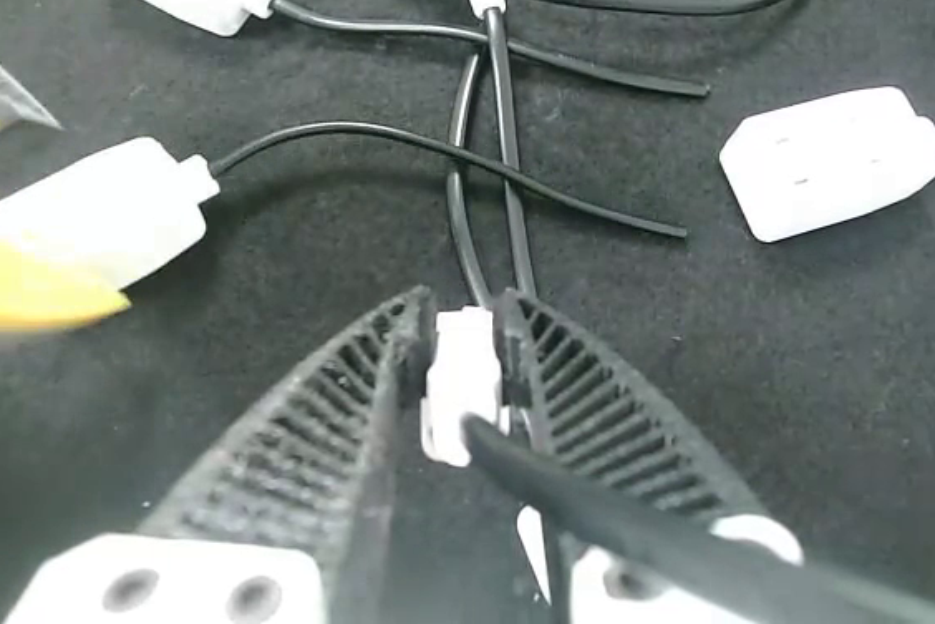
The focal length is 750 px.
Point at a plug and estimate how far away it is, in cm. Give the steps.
Position in the image: (458, 394)
Opposite edges: (450, 465), (479, 308)
Span in pixels = sqrt((479 - 450)**2 + (465 - 308)**2) = 160 px
Physical span ~ 2.7 cm
Depth = focal length * physical span / span in pixels = 750 * 2.7 / 160 = 12.7 cm
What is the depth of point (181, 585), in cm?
7.2
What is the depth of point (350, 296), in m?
0.196
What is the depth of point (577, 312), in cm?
19.4
